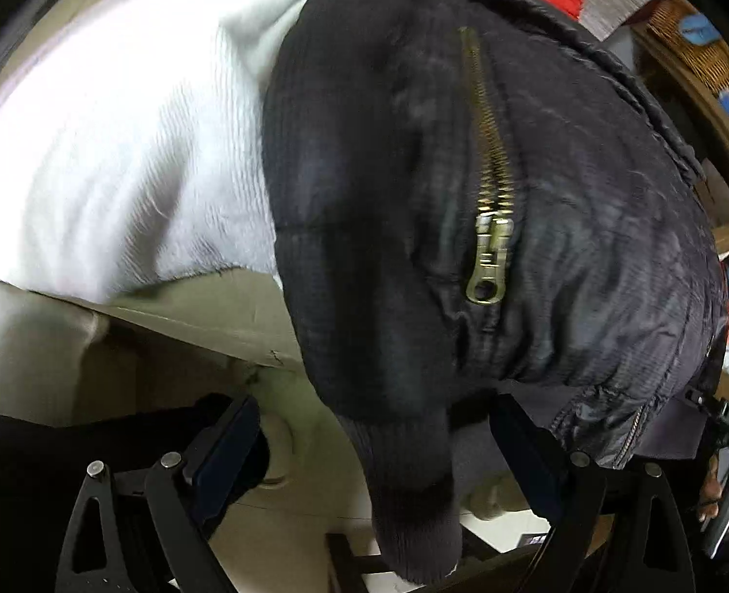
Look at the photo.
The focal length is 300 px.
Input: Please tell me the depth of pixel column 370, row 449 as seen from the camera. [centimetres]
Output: about 8.2 centimetres
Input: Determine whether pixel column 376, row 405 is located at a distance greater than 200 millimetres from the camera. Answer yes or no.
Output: no
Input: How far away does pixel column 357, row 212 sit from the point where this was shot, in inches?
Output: about 2.6 inches
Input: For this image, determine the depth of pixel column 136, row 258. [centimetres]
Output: about 8.8 centimetres
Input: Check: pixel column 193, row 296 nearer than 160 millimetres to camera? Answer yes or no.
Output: yes
